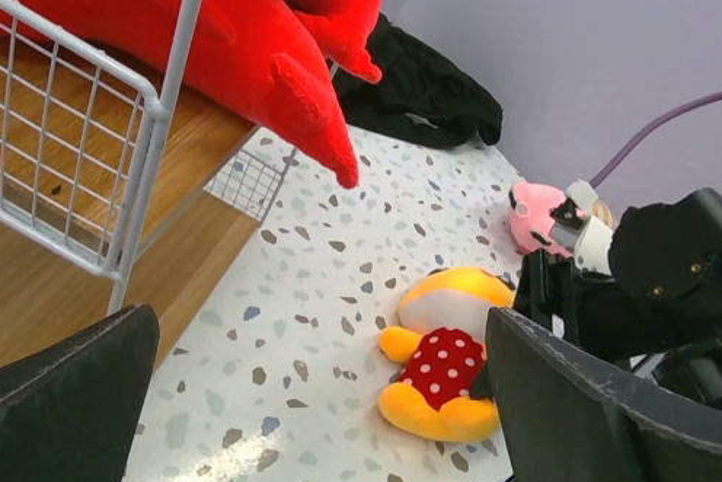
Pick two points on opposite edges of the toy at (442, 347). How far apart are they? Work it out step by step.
Actual size ≈ 15.4 cm
Opposite edges: (432, 438), (452, 269)
Size in the image = √((452 - 432)² + (438 - 269)²) = 170 px
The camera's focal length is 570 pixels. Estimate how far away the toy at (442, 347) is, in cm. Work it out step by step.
Distance = focal length · actual size / size in the image = 570 · 15.4 / 170 = 51.6 cm
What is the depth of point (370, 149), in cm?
76.2
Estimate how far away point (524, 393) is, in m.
0.117
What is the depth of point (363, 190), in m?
0.695
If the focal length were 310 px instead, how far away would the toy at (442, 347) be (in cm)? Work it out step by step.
Distance = focal length · actual size / size in the image = 310 · 15.4 / 170 = 28.1 cm
